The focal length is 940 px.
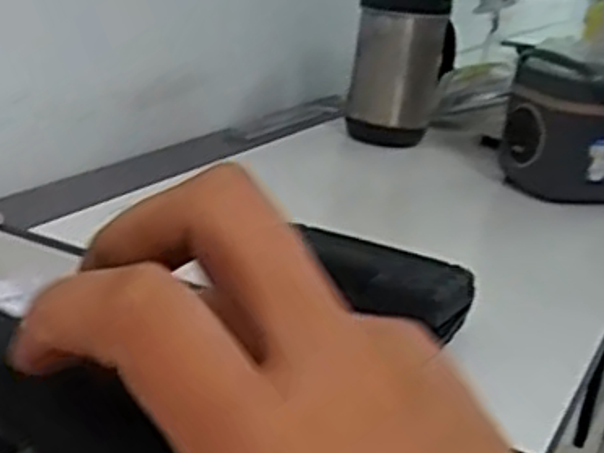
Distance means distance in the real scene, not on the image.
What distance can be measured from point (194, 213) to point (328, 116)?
1.54 m

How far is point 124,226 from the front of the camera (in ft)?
0.59

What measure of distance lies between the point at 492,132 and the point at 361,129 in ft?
0.75

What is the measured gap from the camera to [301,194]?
1.71m

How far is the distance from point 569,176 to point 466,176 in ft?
0.59

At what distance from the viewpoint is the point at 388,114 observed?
1588 millimetres

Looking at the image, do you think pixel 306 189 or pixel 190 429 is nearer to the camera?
pixel 190 429

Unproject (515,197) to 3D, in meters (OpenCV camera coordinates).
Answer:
(0.329, -0.045, 1.507)

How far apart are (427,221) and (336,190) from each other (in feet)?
0.56

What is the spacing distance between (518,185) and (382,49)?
1.028 feet

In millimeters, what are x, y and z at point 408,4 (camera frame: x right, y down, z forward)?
(174, -369, 1597)

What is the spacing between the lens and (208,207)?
16.9 cm

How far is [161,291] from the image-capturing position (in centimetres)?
15.0

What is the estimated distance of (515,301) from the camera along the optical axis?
5.450ft

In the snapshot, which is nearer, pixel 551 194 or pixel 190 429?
pixel 190 429

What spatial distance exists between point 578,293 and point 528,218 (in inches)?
6.73

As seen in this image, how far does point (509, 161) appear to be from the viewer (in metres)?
1.47

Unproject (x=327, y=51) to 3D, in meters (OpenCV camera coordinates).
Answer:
(0.043, -0.314, 1.703)

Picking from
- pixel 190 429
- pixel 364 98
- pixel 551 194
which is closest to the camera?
pixel 190 429

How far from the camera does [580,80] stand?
1392 millimetres

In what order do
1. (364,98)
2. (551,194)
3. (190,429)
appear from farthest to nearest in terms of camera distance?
1. (364,98)
2. (551,194)
3. (190,429)

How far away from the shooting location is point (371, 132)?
1648 mm
